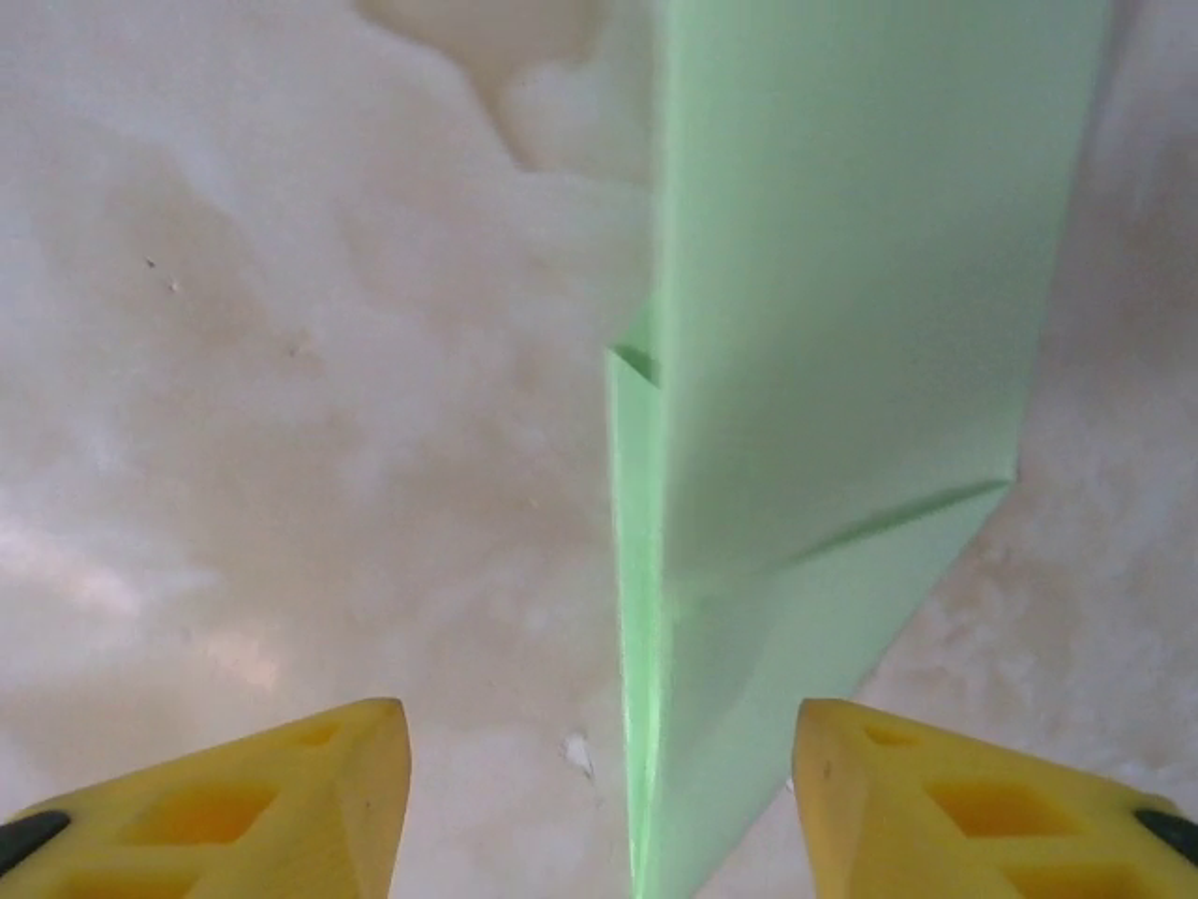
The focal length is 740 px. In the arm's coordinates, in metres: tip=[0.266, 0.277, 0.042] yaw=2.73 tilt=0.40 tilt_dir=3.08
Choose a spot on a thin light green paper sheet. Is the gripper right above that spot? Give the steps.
Thin light green paper sheet: at (817, 383)
Spot straight below the gripper: (520, 600)
Error right in the picture ~ 0.059 m
Error up in the picture ~ 0.033 m
Picture right, in the arm's axes = (cos(yaw), sin(yaw)) = (cos(2.73), sin(2.73)) = (-0.916, 0.400)
Picture up, in the arm's axes = (-sin(yaw), cos(yaw)) = (-0.400, -0.916)
Move = error right * picture right + error up * picture up = 0.059 * (-0.916, 0.400) + 0.033 * (-0.400, -0.916) = (-0.067, -0.007) m
Goal = tip + move = (0.266, 0.277) + (-0.067, -0.007) = (0.199, 0.270) m
Length of the move = sqrt((-0.067)**2 + (-0.007)**2) = 0.067 m
Lined up (within 0.02 m)? 0.067 >= 0.02, so no
